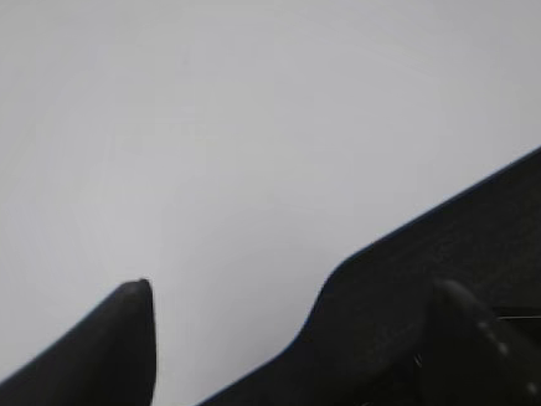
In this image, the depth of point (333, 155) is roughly 34.3 cm.
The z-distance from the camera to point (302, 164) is 34.1 cm.
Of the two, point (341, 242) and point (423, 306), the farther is point (423, 306).
